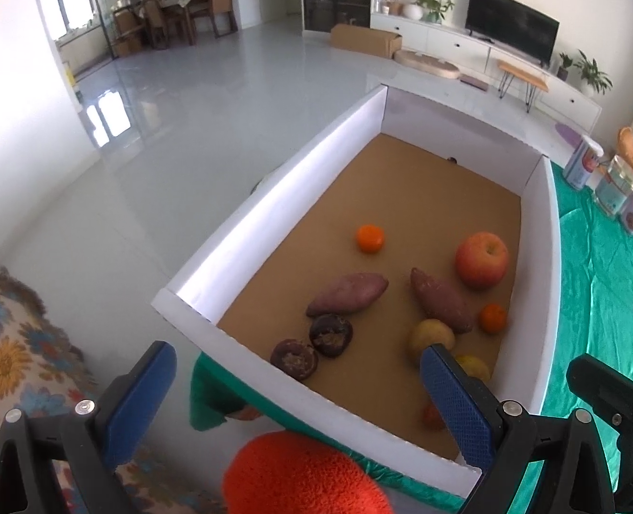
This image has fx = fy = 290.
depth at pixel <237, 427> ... 66.6 cm
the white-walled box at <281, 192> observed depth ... 29.5 cm
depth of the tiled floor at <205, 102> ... 172.1 cm
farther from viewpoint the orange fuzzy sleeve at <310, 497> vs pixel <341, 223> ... pixel <341, 223>
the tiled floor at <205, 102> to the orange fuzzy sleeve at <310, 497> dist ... 212.4 cm
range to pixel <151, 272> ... 96.9 cm
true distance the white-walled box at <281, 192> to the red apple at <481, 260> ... 23.1 cm
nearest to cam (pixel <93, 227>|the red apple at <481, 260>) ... the red apple at <481, 260>
